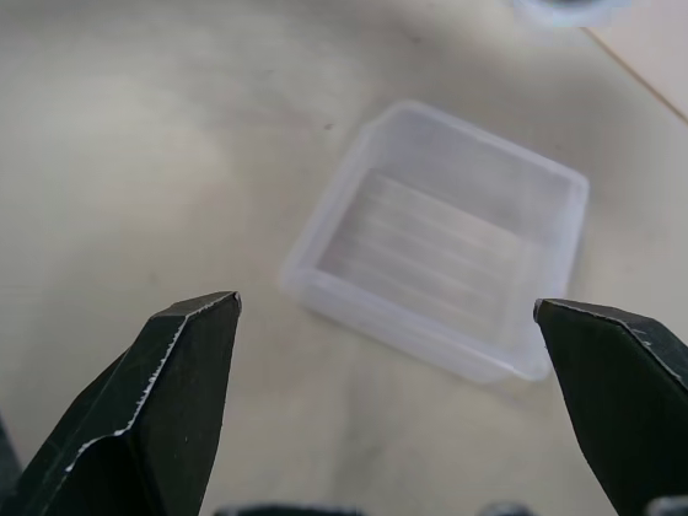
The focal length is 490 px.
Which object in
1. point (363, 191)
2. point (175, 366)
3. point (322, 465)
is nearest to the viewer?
point (175, 366)

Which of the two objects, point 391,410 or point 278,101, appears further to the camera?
point 278,101

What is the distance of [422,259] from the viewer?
0.227 metres

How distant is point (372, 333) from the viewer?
0.206 m

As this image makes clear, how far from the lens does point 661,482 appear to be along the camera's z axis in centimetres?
6.6

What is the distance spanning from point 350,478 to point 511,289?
112mm

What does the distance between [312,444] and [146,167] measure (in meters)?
0.144

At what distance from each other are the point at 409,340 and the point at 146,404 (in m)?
0.156

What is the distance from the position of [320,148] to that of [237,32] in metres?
0.091

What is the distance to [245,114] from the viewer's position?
0.821 ft

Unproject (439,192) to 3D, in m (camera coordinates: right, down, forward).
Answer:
(0.048, -0.033, 0.246)

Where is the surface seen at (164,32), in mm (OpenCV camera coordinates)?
(-98, -123, 267)

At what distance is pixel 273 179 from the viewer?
0.234 metres

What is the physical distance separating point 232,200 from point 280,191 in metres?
0.023

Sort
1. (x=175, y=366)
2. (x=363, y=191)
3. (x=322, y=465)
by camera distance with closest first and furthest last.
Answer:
(x=175, y=366)
(x=322, y=465)
(x=363, y=191)

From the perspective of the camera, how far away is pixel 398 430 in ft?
0.620

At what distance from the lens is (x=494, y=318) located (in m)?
0.217

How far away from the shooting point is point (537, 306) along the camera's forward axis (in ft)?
0.341

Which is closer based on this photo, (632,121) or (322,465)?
(322,465)

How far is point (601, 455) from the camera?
80 mm

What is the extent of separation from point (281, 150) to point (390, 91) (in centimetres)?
7.5

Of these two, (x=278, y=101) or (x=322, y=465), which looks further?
(x=278, y=101)

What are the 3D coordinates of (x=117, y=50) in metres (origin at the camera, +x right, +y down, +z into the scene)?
(-0.118, -0.108, 0.255)
